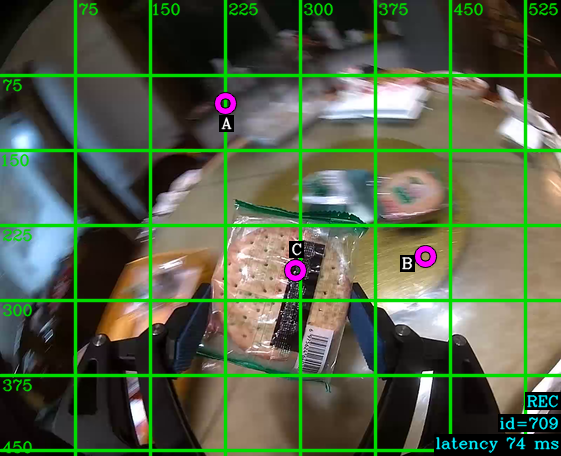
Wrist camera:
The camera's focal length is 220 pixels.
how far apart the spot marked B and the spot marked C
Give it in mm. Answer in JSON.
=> {"value_mm": 151}
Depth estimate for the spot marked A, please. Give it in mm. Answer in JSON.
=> {"value_mm": 1286}
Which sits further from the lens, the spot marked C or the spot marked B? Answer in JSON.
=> {"value": "spot marked B"}
